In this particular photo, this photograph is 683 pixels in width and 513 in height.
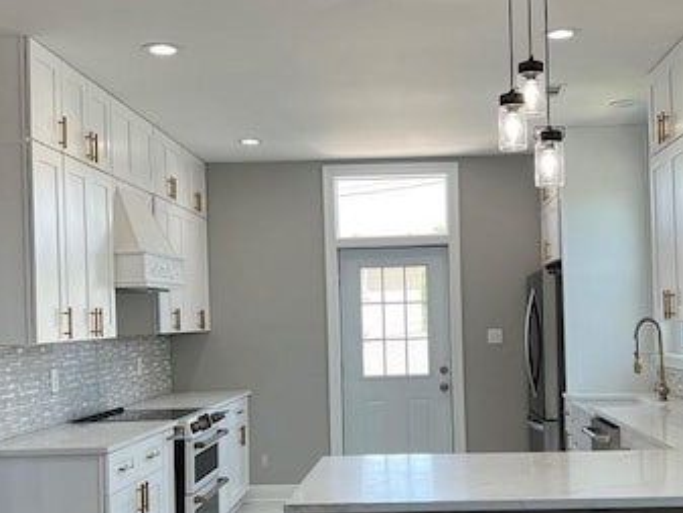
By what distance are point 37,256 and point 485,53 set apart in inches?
87.0

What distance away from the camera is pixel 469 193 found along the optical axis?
703 cm

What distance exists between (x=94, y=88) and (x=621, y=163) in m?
3.19

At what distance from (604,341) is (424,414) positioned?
180 centimetres

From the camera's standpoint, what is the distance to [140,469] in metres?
4.41

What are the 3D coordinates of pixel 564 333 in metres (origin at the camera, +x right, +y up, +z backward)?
(1.40, -0.48, -5.67)

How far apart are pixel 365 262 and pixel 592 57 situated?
309cm

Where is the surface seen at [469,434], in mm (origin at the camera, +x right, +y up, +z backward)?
(969, -1353, -6862)

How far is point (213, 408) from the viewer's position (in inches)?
227

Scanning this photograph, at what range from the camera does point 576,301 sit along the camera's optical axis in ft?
18.6

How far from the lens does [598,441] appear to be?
173 inches

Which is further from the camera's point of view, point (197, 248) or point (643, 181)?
point (197, 248)

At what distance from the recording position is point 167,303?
584 centimetres

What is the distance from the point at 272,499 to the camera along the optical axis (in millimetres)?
6948

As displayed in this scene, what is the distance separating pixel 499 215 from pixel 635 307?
5.24ft

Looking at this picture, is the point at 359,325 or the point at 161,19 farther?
the point at 359,325

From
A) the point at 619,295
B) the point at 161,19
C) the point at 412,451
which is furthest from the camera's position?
the point at 412,451

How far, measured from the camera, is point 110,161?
5.07m

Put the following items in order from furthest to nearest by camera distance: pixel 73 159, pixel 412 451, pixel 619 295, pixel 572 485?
pixel 412 451 > pixel 619 295 > pixel 73 159 > pixel 572 485

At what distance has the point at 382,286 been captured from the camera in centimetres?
713

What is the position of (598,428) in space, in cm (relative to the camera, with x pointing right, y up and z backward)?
(130, -87, -451)

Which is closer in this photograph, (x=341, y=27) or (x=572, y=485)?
(x=572, y=485)

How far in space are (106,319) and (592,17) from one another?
281 centimetres
